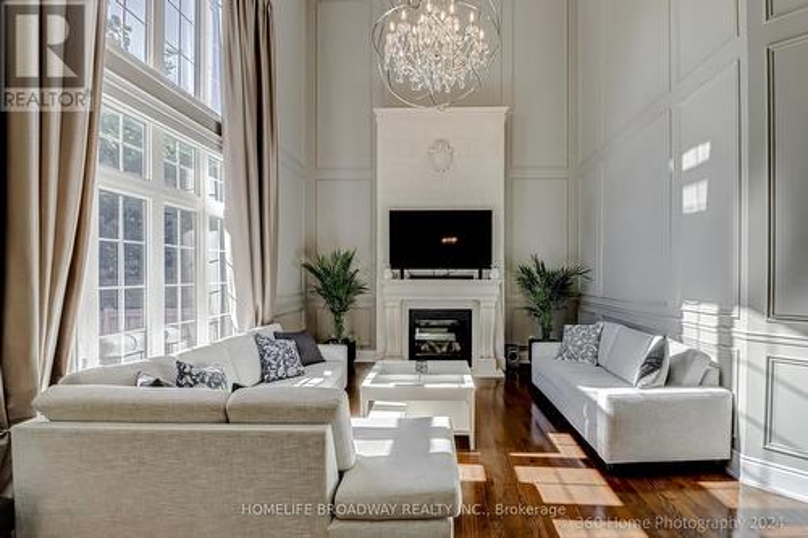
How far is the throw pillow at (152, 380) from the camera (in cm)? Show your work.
Edges: (135, 383), (174, 385)
Real size ≈ 19.0 cm
Apparent size = √((174 - 135)² + (385 - 383)²) = 39 px
Focal length ≈ 490 px
Distance = focal length · real size / apparent size = 490 · 19.0 / 39 = 238.7 cm
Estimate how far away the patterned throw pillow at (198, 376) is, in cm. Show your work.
Edges: (176, 374), (227, 377)
Real size ≈ 28.5 cm
Apparent size = √((227 - 176)² + (377 - 374)²) = 51 px
Distance = focal length · real size / apparent size = 490 · 28.5 / 51 = 273.8 cm
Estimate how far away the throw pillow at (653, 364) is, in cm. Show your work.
Edges: (664, 336), (647, 387)
Real size ≈ 38.9 cm
Apparent size = √((664 - 647)² + (387 - 336)²) = 54 px
Distance = focal length · real size / apparent size = 490 · 38.9 / 54 = 353.0 cm
